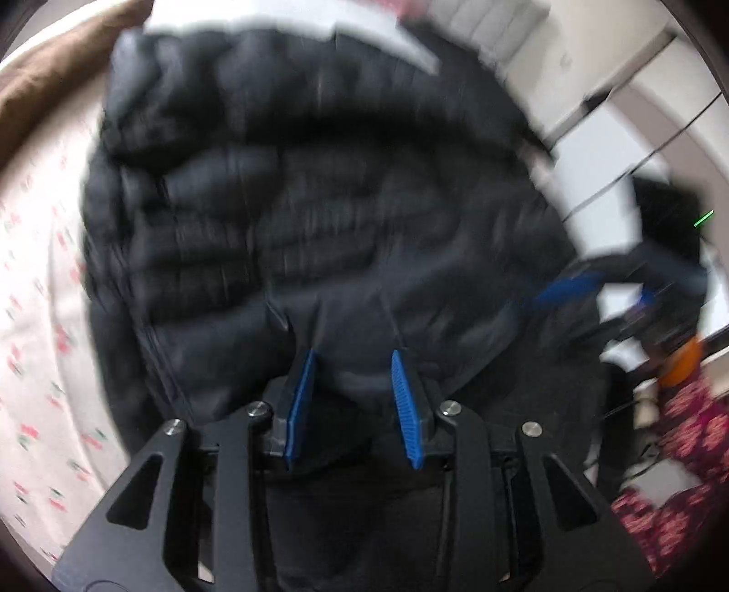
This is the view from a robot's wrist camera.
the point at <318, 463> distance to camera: 4.3 inches
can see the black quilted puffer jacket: yes
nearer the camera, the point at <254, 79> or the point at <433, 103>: the point at <254, 79>
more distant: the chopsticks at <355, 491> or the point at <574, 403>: no chopsticks in view
